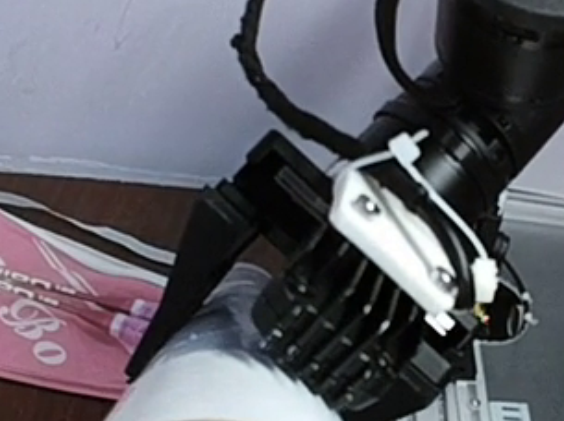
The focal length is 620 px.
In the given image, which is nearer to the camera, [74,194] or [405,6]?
[405,6]

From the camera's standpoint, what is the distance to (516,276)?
0.633m

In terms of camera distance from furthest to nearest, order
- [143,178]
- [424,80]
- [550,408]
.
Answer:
[143,178], [550,408], [424,80]

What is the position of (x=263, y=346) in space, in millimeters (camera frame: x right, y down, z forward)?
(-5, 31, 141)

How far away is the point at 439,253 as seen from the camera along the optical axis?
14.6cm

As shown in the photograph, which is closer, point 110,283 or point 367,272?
point 367,272

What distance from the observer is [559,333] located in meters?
0.602

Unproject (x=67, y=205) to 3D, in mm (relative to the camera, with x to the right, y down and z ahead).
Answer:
(-258, -9, 724)

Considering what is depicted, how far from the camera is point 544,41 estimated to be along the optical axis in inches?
6.22

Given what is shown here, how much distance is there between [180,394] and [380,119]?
0.150 m

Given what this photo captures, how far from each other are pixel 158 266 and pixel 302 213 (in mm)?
459

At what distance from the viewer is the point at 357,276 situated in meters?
0.136

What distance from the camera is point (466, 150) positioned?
0.696 feet

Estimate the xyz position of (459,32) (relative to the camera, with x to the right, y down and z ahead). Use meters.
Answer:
(0.052, -0.055, 0.180)

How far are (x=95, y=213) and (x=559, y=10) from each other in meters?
0.639

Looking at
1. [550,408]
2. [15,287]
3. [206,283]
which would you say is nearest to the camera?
[206,283]

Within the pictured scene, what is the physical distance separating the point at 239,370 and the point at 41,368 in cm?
47.7

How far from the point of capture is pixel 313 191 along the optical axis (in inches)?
8.07

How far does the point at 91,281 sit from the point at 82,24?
0.308 metres

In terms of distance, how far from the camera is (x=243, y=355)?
0.138 meters

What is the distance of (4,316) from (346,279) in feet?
1.778

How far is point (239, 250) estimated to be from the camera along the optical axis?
0.687ft

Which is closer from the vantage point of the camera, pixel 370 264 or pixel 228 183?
pixel 370 264
